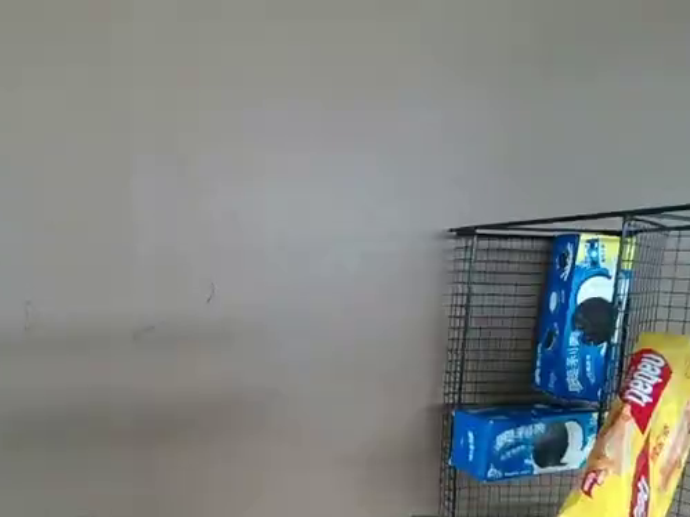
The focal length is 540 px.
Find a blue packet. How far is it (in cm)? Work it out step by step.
Position in the image: (501, 441)
Opposite edges: (523, 407), (525, 476)
Span in the image = sqrt((525 - 523)**2 + (476 - 407)**2) = 69 px
Real span ~ 6.8 cm
Distance from the camera = focal length * real span / span in the image = 540 * 6.8 / 69 = 53.2 cm
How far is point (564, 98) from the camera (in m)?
0.581
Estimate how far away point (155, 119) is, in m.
0.553
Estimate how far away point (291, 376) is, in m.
0.600
